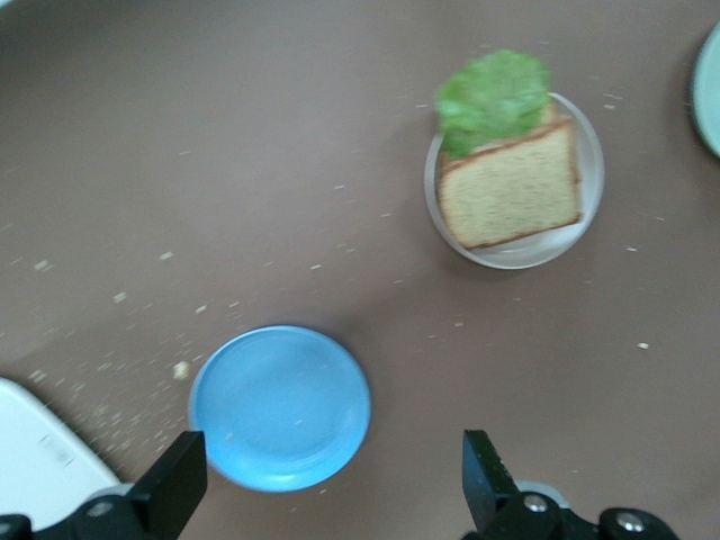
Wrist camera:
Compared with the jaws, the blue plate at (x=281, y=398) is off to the left.
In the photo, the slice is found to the right of the gripper.
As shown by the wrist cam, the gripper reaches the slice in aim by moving up.
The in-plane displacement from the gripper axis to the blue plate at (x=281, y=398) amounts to 8.6 cm left and 11.2 cm down.
